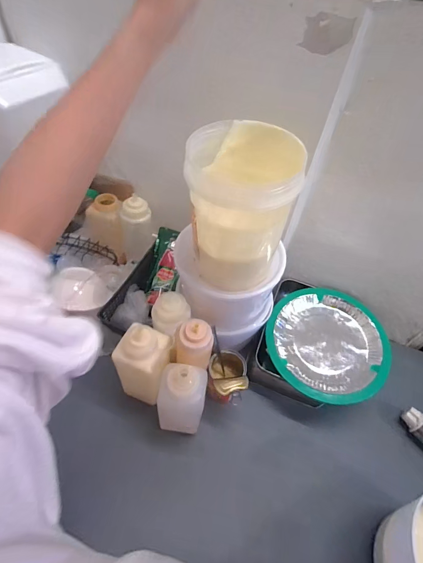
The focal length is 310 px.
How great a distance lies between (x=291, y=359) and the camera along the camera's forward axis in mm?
658

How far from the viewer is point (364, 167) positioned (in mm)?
522

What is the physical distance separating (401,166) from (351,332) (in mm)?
361

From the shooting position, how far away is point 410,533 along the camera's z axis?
443 mm

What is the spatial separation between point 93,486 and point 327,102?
74.1 centimetres

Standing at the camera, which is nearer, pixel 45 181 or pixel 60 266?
pixel 45 181

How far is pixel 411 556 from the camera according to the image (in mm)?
433

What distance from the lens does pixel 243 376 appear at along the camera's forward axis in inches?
23.82

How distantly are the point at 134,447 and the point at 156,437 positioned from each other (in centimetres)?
4.3

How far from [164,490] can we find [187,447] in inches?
3.19

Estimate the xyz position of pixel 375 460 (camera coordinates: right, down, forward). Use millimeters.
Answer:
(314, 342, 598)

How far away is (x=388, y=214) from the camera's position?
22.29 inches

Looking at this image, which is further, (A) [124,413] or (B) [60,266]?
(B) [60,266]

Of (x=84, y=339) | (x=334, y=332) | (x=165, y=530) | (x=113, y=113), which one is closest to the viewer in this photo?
(x=84, y=339)

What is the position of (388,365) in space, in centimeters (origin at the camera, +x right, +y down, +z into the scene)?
(36.6, 17.2, 63.6)

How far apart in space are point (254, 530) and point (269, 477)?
0.282 ft

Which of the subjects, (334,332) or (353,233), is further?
(334,332)

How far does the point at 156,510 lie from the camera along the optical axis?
1.914ft

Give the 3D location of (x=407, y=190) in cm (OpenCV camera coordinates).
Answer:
(34.1, -15.9, 52.1)

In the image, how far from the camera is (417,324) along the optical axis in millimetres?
724

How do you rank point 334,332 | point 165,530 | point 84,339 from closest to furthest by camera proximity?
point 84,339
point 165,530
point 334,332

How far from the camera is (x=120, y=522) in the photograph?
1.841ft

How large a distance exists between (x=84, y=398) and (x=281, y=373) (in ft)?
1.234
